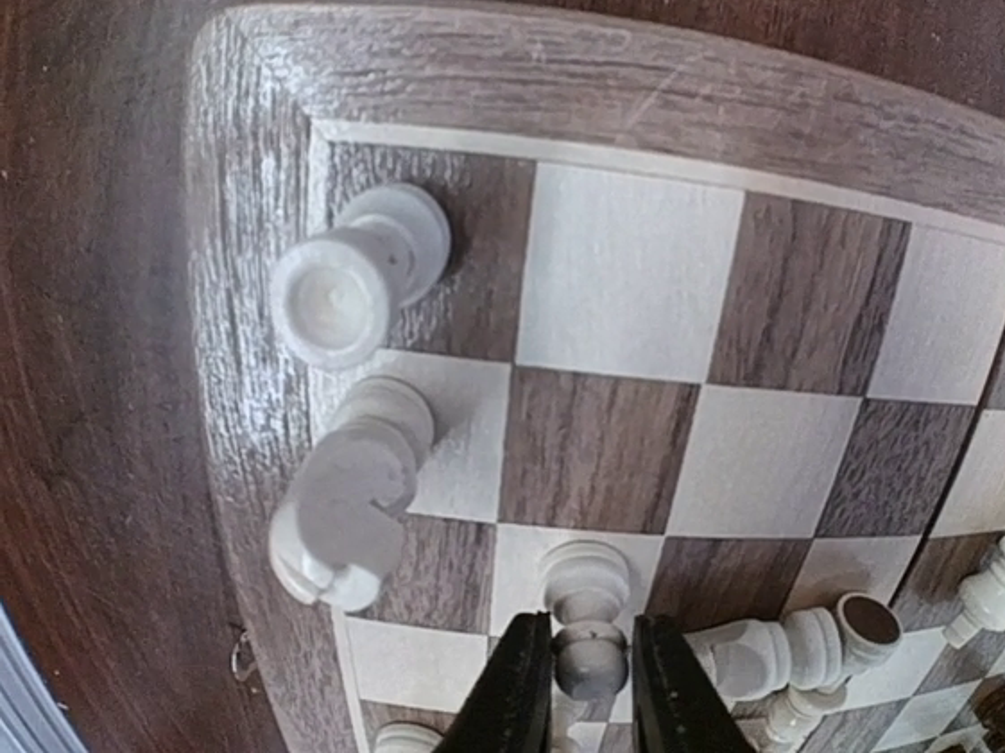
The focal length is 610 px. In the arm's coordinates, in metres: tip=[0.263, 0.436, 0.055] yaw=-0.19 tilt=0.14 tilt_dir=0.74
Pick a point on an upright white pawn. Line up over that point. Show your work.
Upright white pawn: at (588, 642)
Going straight down, the gripper lands at: (592, 643)
Error right in the picture ~ -0.002 m
Error up in the picture ~ 0.008 m
Picture right, in the arm's axes = (cos(yaw), sin(yaw)) = (cos(-0.19), sin(-0.19)) = (0.982, -0.189)
Picture up, in the arm's axes = (-sin(yaw), cos(yaw)) = (0.189, 0.982)
Move = error right * picture right + error up * picture up = -0.002 * (0.982, -0.189) + 0.008 * (0.189, 0.982) = (0.000, 0.008) m
Target = tip + move = (0.263, 0.436) + (0.000, 0.008) = (0.263, 0.444) m
Length of the move = sqrt(0.000**2 + 0.008**2) = 0.008 m
Lined up before the move (within 0.02 m)? 0.008 < 0.02, so yes
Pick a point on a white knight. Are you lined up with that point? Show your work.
White knight: at (344, 517)
Going straight down, the gripper lands at: (592, 643)
Error right in the picture ~ -0.029 m
Error up in the picture ~ 0.039 m
Picture right, in the arm's axes = (cos(yaw), sin(yaw)) = (cos(-0.19), sin(-0.19)) = (0.982, -0.189)
Picture up, in the arm's axes = (-sin(yaw), cos(yaw)) = (0.189, 0.982)
Move = error right * picture right + error up * picture up = -0.029 * (0.982, -0.189) + 0.039 * (0.189, 0.982) = (-0.021, 0.044) m
Target = tip + move = (0.263, 0.436) + (-0.021, 0.044) = (0.242, 0.480) m
Length of the move = sqrt((-0.021)**2 + 0.044**2) = 0.049 m
Lined up (within 0.02 m)? 0.049 >= 0.02, so no
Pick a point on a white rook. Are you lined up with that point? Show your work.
White rook: at (341, 291)
Going straight down, the gripper lands at: (592, 643)
Error right in the picture ~ -0.025 m
Error up in the picture ~ 0.065 m
Picture right, in the arm's axes = (cos(yaw), sin(yaw)) = (cos(-0.19), sin(-0.19)) = (0.982, -0.189)
Picture up, in the arm's axes = (-sin(yaw), cos(yaw)) = (0.189, 0.982)
Move = error right * picture right + error up * picture up = -0.025 * (0.982, -0.189) + 0.065 * (0.189, 0.982) = (-0.012, 0.069) m
Target = tip + move = (0.263, 0.436) + (-0.012, 0.069) = (0.251, 0.505) m
Length of the move = sqrt((-0.012)**2 + 0.069**2) = 0.070 m
Lined up (within 0.02 m)? 0.070 >= 0.02, so no
